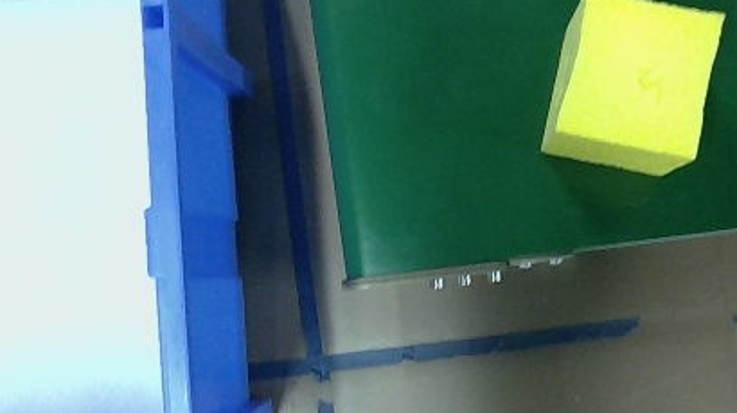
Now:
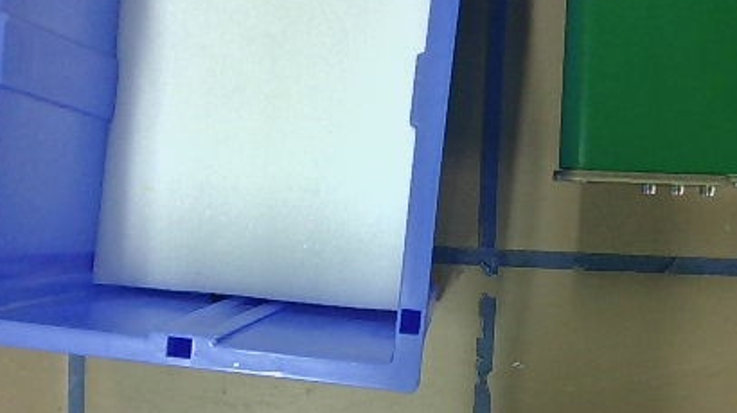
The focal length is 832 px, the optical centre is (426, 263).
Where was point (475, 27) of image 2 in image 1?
[268, 144]
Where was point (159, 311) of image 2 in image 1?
out of view
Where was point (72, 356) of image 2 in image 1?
out of view
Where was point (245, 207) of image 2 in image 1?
[60, 359]
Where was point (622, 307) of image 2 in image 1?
[456, 392]
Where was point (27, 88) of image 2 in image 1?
out of view
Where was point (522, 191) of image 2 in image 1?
[339, 294]
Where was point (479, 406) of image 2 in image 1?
out of view
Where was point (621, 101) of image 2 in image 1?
[388, 207]
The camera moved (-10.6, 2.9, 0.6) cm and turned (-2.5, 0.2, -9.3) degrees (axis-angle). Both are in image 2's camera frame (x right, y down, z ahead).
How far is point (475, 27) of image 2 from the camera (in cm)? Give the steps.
Match in image 1: (268, 144)
Lens distortion: small
With the camera's turn undone = (268, 144) rotated by (2.5, -0.2, 9.3) degrees = (288, 82)
Shift in x = 288 - 475 = -187 px
Pixels from centre = 288 - 426 = -138 px
Depth = (focal length × move right - pixels from centre × move ahead) / shift = (832 × (-10.6) - (-138) × 0.6) / (-187) = (-8819.2 - (-82.8)) / (-187) = -8736.4 / (-187) = 46.7 cm
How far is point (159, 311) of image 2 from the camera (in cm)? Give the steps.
Match in image 1: out of view, so can't triangulate
Depth ≈ 40.6 cm
